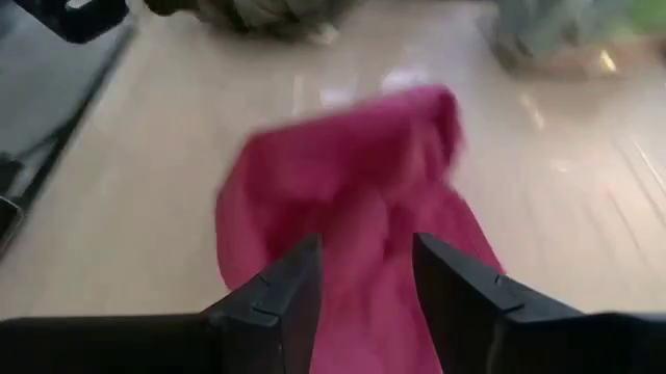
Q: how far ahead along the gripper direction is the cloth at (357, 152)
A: Something like 19.4cm.
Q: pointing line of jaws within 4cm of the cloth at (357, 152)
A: yep
